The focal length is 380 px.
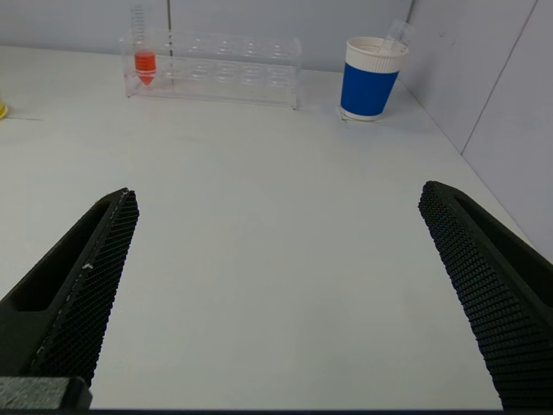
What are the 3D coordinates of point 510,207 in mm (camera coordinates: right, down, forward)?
(229, 0, 384)

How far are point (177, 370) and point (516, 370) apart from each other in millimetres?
184

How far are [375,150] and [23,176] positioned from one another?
38.0cm

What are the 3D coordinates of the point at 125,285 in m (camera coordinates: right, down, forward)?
(-0.108, 0.055, 0.258)

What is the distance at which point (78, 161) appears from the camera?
37.1 cm

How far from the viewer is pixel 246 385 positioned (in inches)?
8.39

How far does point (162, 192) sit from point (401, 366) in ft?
0.80

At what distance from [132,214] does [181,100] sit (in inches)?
16.68

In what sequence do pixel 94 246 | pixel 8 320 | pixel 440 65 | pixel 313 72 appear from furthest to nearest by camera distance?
pixel 313 72 → pixel 440 65 → pixel 94 246 → pixel 8 320

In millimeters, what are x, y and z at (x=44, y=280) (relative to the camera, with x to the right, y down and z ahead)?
(-55, 17, 85)

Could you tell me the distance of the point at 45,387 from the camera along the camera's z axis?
0.06 meters

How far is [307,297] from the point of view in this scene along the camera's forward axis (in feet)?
0.89

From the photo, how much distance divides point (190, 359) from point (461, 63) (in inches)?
18.64

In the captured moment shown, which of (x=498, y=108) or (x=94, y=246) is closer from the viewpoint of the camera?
(x=94, y=246)

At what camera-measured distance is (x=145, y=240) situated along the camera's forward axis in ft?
0.97

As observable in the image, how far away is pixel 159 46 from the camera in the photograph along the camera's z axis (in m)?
0.64

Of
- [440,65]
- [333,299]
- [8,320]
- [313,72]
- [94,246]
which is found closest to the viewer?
[8,320]

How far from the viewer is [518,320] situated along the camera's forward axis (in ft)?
0.26

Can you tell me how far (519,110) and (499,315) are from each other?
370 millimetres

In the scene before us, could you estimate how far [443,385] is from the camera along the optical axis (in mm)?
230

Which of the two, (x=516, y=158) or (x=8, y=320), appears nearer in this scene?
(x=8, y=320)

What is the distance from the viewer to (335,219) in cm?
34.4
